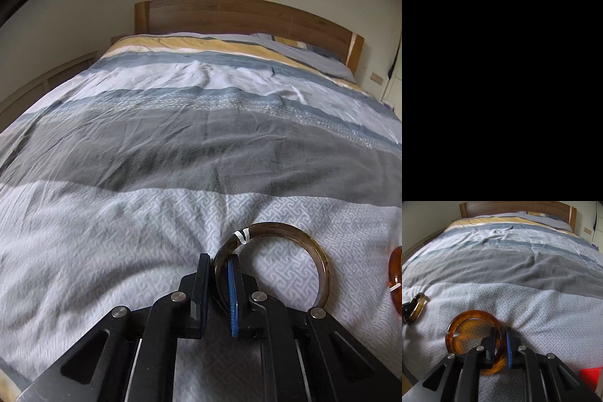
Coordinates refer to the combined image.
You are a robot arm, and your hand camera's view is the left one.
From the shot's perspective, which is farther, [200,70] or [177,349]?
[200,70]

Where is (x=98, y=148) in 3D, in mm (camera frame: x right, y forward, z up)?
(-112, 181, 57)

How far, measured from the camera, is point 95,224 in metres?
0.124

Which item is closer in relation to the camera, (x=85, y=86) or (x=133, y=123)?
(x=133, y=123)

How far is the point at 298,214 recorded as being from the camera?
0.132 metres

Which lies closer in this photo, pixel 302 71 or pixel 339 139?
pixel 339 139

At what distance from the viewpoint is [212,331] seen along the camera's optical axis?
8.3cm

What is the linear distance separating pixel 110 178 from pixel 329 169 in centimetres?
21.7

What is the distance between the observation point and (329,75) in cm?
81.0

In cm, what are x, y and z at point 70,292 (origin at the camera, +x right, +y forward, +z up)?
(-8.6, 9.0, -5.6)

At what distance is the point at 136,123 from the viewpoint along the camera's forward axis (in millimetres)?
216

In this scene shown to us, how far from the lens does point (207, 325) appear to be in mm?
86

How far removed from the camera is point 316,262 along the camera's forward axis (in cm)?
10.4

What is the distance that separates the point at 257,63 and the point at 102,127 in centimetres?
69.6

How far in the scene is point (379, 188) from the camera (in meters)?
0.159

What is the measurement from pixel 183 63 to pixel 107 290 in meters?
0.648

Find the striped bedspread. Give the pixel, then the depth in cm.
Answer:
[152,216], 12.9 cm

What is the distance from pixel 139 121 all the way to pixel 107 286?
19.3cm
